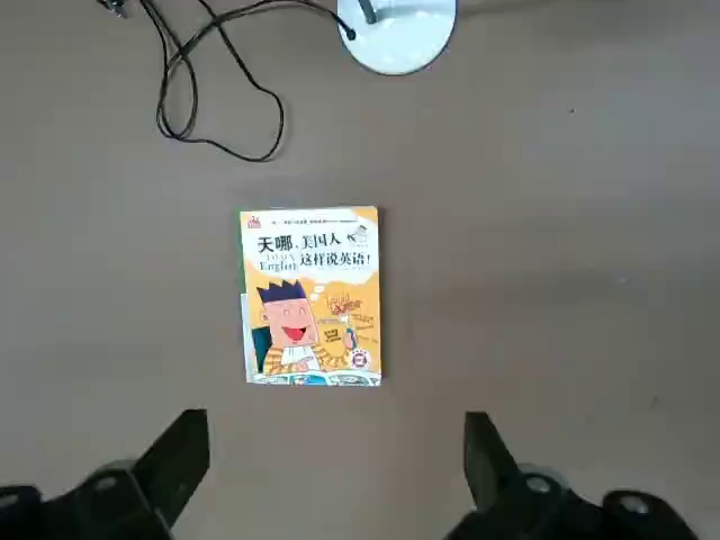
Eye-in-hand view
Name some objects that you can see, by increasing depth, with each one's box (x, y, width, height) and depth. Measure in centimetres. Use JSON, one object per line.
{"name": "white round lamp base", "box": [338, 0, 119, 75], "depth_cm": 52.0}
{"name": "black power cord", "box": [138, 0, 218, 163], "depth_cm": 56.3}
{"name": "orange and white book", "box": [238, 207, 143, 179], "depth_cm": 57.4}

